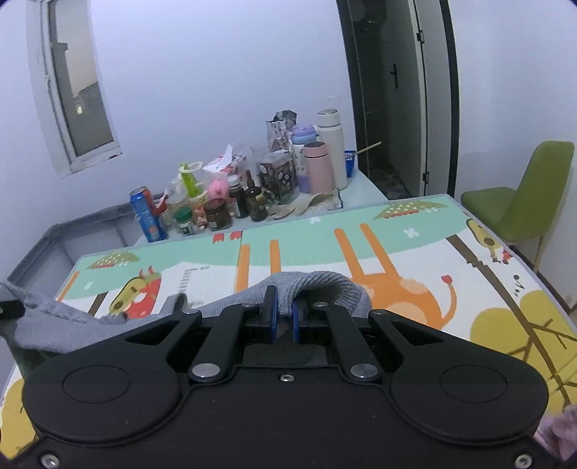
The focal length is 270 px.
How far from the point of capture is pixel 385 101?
232.0 centimetres

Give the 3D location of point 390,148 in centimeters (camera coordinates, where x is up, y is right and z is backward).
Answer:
(77.8, 106.7, -253.5)

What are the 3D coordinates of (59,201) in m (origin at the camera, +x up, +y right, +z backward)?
(0.166, -1.606, -1.412)

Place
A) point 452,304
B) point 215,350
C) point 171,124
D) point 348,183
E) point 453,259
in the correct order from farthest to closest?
point 171,124 → point 348,183 → point 453,259 → point 452,304 → point 215,350

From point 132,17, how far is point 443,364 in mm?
1704

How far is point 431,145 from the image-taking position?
172.3cm

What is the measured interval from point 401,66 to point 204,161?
1.700 metres

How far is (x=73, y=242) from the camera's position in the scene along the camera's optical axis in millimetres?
1546

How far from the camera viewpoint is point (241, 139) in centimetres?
135.5

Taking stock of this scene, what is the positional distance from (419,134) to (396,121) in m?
0.446

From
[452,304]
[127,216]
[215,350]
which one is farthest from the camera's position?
[127,216]

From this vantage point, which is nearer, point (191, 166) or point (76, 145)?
point (191, 166)

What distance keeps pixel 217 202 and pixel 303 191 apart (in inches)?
10.62

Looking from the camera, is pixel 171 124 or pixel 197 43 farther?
pixel 171 124

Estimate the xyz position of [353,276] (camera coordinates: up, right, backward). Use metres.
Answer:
(-0.095, 0.127, -0.489)

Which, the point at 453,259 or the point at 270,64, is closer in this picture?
the point at 453,259

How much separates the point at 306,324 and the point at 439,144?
1960 millimetres

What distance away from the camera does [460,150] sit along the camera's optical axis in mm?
1455

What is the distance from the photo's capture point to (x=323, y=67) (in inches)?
47.13

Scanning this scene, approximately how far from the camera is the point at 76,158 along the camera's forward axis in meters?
1.412

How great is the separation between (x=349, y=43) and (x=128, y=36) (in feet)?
3.913

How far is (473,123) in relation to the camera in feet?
4.364

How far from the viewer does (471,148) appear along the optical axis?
1.423 metres
